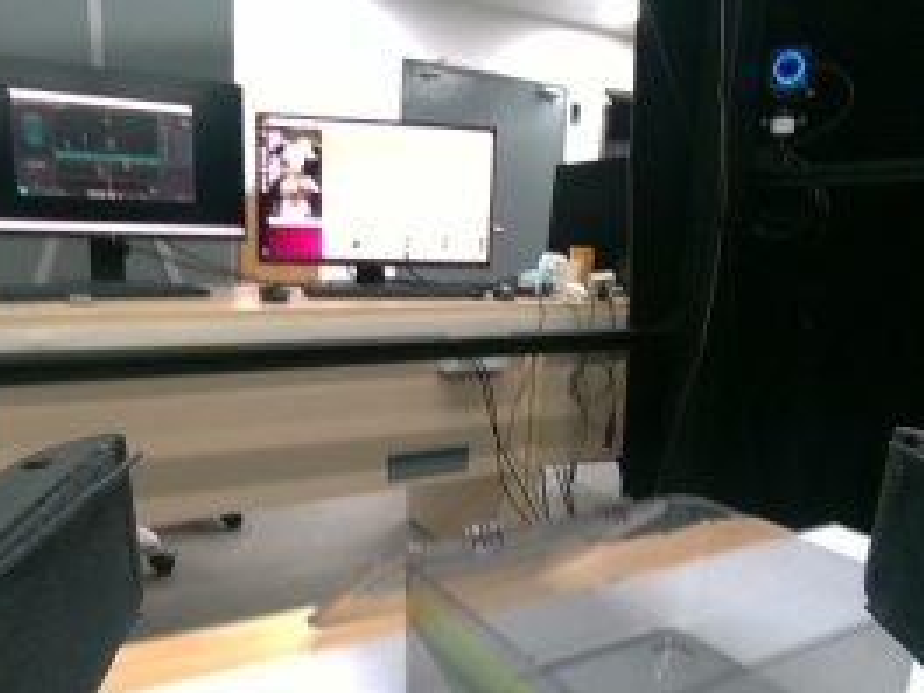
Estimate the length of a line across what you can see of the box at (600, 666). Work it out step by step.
Physical size ~ 25.2 cm
Edges: (407, 666), (908, 666)
Size in the image = 908 - 407 = 501 px
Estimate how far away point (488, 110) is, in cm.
448.5
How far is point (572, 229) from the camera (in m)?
2.266
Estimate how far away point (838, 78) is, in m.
1.412
